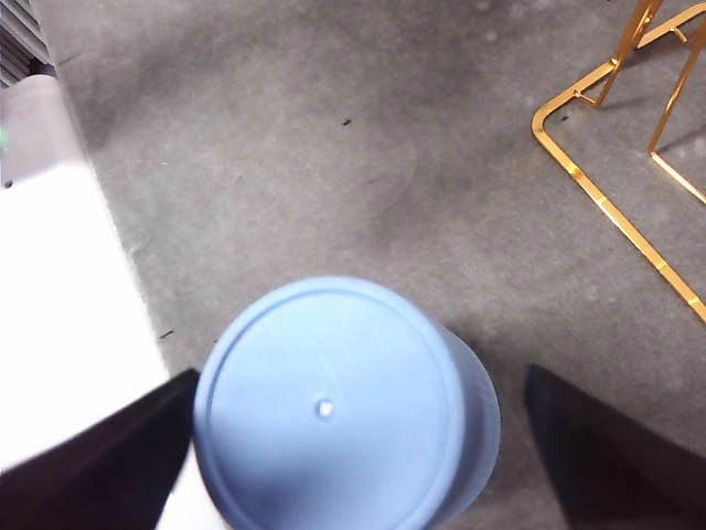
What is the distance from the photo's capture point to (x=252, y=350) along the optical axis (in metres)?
0.107

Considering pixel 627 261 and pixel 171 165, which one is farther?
pixel 171 165

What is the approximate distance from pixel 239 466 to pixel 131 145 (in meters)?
0.278

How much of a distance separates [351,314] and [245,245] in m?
0.192

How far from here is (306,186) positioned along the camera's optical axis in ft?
0.946

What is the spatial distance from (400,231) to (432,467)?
0.609ft

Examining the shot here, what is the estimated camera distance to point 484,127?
279 mm

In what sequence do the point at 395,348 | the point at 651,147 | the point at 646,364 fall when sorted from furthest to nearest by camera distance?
the point at 651,147
the point at 646,364
the point at 395,348

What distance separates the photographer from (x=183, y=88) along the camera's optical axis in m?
0.326

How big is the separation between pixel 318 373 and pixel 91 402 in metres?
0.223

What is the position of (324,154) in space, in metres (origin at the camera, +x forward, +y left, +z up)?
(0.293, 0.022, 0.064)

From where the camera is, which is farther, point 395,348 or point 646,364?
point 646,364

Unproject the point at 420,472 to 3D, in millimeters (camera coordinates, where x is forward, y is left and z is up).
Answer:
(92, -11, -39)

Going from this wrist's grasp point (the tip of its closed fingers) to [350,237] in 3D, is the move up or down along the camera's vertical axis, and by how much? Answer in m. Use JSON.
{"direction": "up", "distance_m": 0.044}

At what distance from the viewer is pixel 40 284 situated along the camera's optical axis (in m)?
0.299

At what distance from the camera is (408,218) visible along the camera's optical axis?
0.271 metres

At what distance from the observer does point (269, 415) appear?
0.102 meters

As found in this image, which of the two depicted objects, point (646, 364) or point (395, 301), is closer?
point (395, 301)

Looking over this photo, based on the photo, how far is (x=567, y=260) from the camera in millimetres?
249

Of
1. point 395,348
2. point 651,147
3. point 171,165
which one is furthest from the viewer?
point 171,165

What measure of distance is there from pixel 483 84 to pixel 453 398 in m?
0.239

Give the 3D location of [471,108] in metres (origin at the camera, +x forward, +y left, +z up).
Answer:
(0.284, -0.063, 0.088)

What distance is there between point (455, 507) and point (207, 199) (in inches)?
9.31

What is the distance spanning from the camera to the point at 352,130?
0.965ft

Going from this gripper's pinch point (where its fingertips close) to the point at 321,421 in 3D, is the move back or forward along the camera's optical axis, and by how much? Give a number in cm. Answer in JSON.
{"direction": "back", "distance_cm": 2.4}

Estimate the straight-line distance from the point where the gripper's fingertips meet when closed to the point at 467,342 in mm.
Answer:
133

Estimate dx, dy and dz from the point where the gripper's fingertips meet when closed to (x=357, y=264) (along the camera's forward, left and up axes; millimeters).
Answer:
(145, 3, 29)
